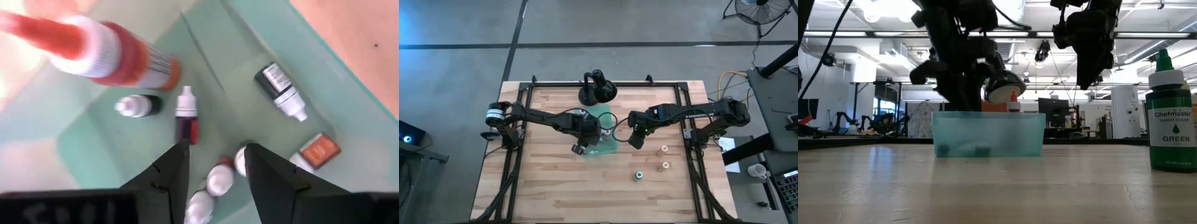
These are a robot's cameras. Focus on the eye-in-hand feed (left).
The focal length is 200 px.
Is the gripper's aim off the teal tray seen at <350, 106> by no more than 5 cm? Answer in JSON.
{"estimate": false}
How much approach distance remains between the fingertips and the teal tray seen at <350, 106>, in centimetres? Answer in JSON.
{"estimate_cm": 4.7}
